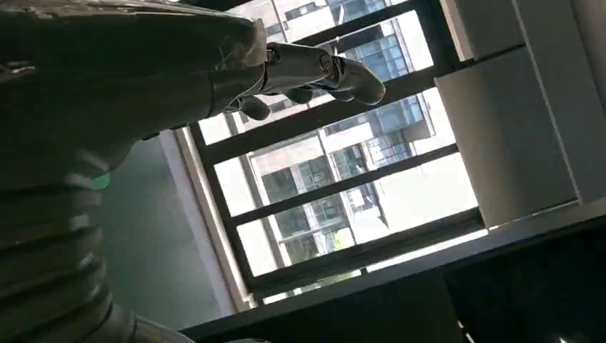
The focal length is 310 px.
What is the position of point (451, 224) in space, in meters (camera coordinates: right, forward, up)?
(1.075, 2.266, -0.390)

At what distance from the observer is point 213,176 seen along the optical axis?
2.445 metres

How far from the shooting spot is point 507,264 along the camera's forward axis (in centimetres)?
26.2

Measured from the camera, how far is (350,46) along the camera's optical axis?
2356 millimetres

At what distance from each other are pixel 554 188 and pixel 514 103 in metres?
0.620

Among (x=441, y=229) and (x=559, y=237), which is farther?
(x=441, y=229)

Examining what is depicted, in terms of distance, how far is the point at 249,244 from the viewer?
248.5cm

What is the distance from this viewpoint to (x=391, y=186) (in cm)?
234.2

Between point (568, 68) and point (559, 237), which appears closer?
point (559, 237)

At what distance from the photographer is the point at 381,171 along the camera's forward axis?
7.692 feet

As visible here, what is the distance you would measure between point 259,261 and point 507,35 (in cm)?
245.1

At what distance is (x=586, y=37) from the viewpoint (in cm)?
191.8

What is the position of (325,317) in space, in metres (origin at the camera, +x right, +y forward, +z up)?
(0.016, 0.276, -0.132)

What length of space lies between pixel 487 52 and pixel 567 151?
835 millimetres

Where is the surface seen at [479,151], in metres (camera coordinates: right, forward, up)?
(1.179, 2.079, 0.141)

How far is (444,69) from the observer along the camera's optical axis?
7.325 feet

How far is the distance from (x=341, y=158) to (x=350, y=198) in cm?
31.4

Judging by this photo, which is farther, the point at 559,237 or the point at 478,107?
the point at 478,107

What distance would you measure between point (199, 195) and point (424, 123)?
68.18 inches

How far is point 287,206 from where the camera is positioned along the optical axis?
243.9 centimetres

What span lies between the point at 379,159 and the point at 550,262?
211.6cm
